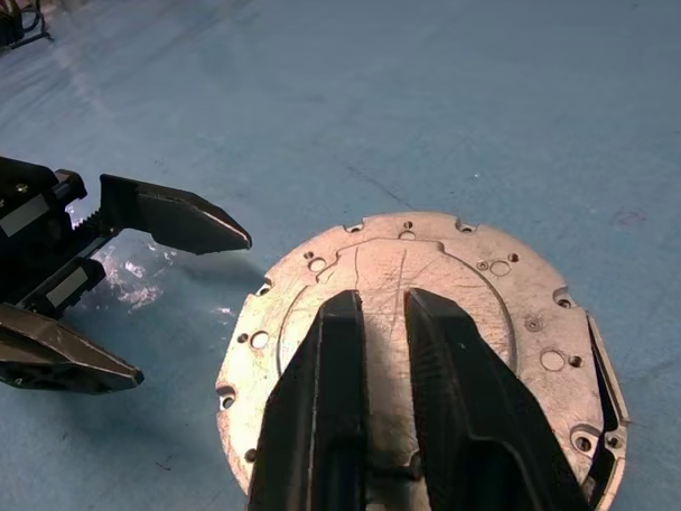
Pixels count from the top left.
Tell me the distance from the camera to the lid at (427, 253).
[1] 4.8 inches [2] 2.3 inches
[1] 4.8 inches
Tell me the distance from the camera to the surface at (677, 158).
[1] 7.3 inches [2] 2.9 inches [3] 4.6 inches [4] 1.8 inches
[1] 7.3 inches
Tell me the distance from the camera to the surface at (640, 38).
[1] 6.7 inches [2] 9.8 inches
[2] 9.8 inches
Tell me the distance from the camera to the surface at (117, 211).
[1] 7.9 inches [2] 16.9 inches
[1] 7.9 inches
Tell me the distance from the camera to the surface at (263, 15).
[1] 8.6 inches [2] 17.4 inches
[2] 17.4 inches
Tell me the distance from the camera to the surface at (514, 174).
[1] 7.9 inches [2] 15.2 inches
[1] 7.9 inches
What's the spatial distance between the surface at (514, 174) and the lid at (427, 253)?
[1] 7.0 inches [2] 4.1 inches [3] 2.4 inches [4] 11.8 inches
[2] 4.1 inches
